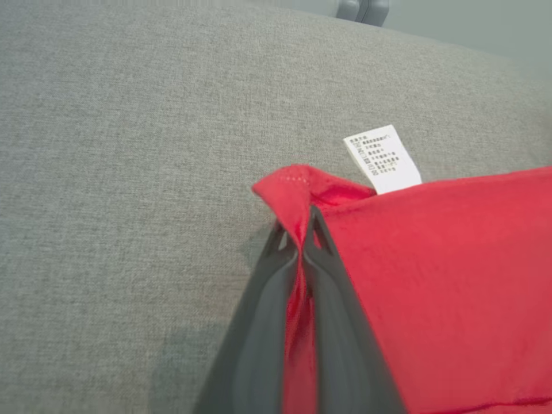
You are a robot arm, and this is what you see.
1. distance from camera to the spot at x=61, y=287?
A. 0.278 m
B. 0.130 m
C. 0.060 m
B
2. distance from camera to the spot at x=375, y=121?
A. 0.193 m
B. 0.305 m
A
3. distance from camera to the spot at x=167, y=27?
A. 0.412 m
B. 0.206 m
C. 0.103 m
B
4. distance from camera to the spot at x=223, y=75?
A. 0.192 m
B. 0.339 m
A
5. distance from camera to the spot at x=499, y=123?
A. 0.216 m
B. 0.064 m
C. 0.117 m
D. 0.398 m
A
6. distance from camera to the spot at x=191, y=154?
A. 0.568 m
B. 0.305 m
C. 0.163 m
C
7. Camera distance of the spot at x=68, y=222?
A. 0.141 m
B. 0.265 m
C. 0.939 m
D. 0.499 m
A
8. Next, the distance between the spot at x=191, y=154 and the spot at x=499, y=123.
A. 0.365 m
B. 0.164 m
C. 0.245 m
C
